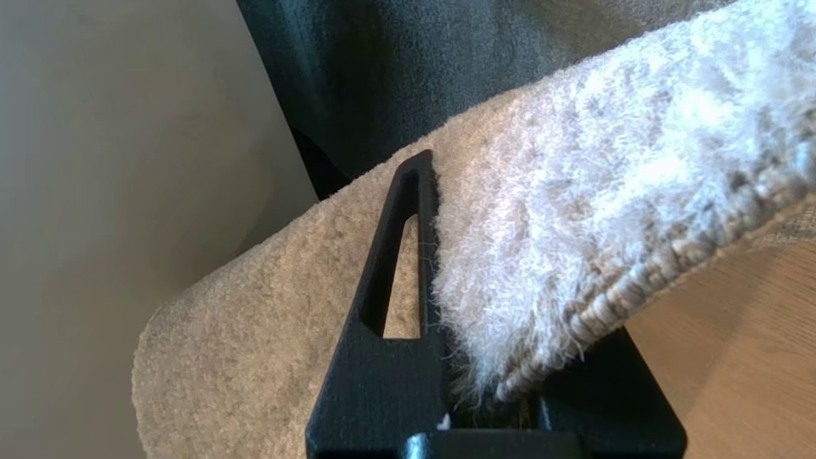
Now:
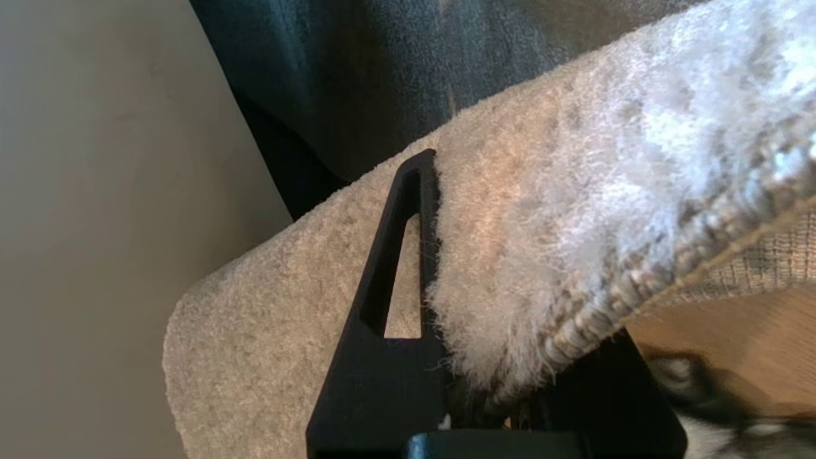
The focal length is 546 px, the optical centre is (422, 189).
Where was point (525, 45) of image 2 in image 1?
[528, 46]
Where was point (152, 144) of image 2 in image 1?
[208, 140]
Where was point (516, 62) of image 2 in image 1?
[519, 62]
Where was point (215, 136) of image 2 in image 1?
[259, 133]
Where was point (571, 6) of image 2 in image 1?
[574, 9]
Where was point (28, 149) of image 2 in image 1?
[109, 145]
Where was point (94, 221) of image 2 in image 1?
[159, 209]
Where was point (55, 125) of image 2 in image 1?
[131, 123]
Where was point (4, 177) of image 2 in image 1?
[89, 170]
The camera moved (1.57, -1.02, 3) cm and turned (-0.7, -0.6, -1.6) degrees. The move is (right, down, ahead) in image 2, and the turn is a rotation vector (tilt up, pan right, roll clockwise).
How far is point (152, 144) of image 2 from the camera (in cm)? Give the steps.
In image 1: (208, 140)
Lens distortion: small
Without the rotation = (208, 140) rotated by (0.7, 0.6, 1.6) degrees = (216, 128)
Shift in x = 216 - 152 = 64 px
Pixels from centre = 216 - 422 = -206 px
Depth = (focal length × move right - pixels from centre × move ahead) / shift = (546 × 1.57 - (-206) × 3) / 64 = (857.22 - (-618)) / 64 = 1475.22 / 64 = 23.1 cm
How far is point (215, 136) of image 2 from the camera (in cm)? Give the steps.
In image 1: (259, 133)
Lens distortion: small
Without the rotation = (259, 133) rotated by (0.7, 0.6, 1.6) degrees = (267, 122)
Shift in x = 267 - 215 = 52 px
Pixels from centre = 267 - 422 = -155 px
Depth = (focal length × move right - pixels from centre × move ahead) / shift = (546 × 1.57 - (-155) × 3) / 52 = (857.22 - (-465)) / 52 = 1322.22 / 52 = 25.4 cm
